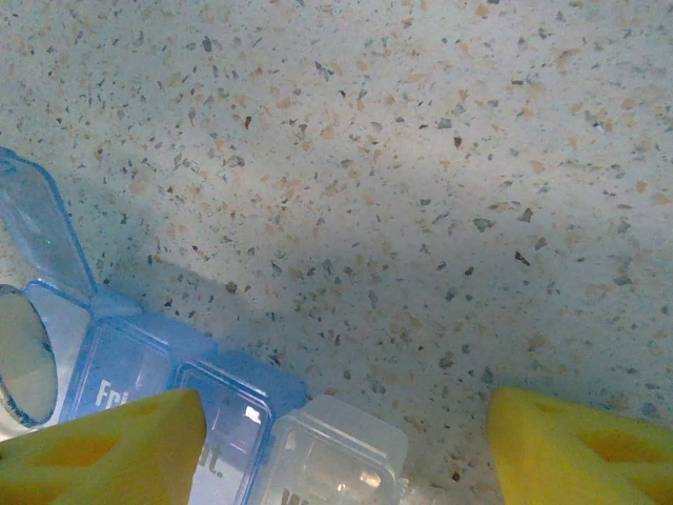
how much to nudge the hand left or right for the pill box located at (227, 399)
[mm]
It comes to 27 mm to the left.
